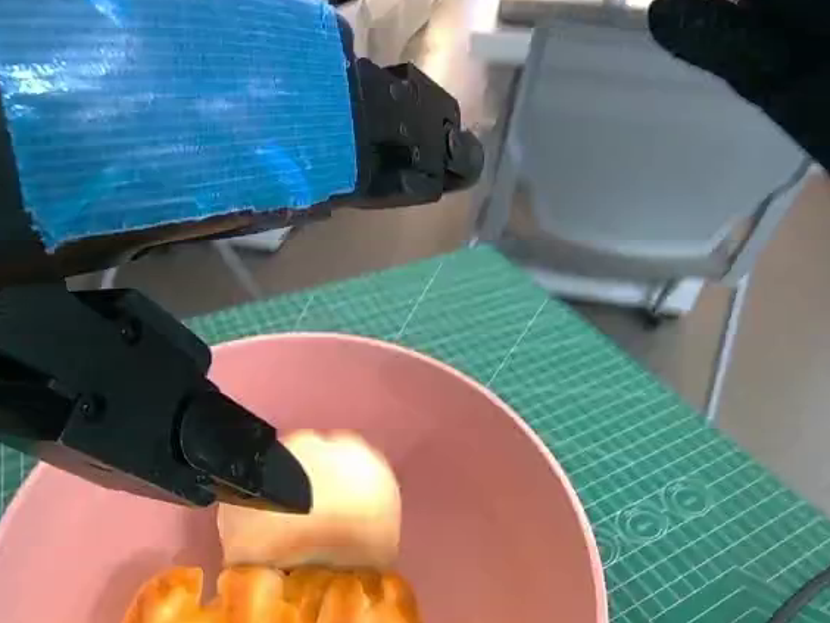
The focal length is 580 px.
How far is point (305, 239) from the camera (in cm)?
155.4
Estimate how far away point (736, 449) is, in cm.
33.2
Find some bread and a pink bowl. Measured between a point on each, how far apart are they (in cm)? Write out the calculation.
Bread: at (261, 603), depth ≈ 19.8 cm
Pink bowl: at (499, 558), depth ≈ 22.2 cm
Difference across the image ≈ 8.8 cm
Depth difference = 22.2 - 19.8 = 2.4 cm
Total distance = √(difference across the image² + depth difference²) = √(8.8² + 2.4²) = 9.1 cm
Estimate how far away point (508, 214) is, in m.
1.06
